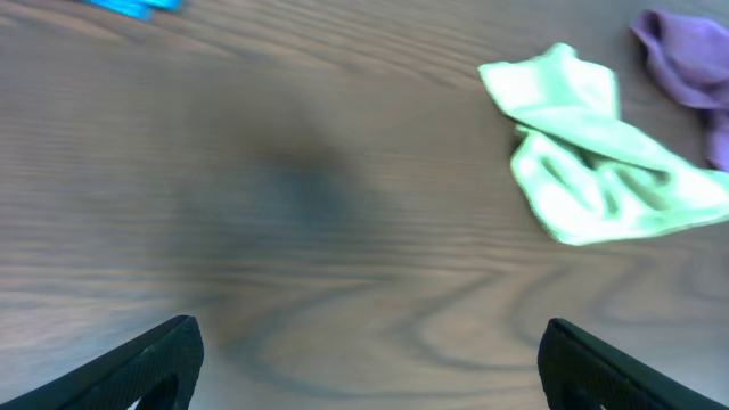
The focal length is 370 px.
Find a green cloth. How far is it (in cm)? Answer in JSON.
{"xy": [611, 188], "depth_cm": 35.0}
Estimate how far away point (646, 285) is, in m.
0.368
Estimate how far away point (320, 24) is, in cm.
32.3
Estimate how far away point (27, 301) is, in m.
0.195
